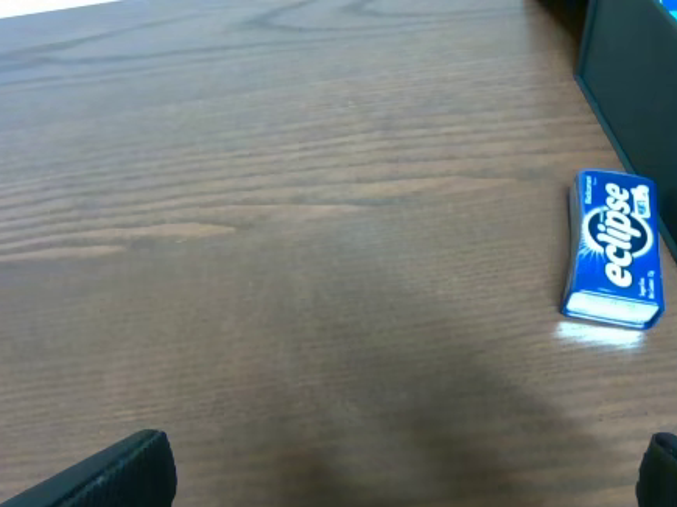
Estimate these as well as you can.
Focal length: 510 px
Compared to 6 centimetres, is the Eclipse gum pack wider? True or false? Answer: False
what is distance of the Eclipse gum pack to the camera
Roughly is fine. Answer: Approximately 22 centimetres
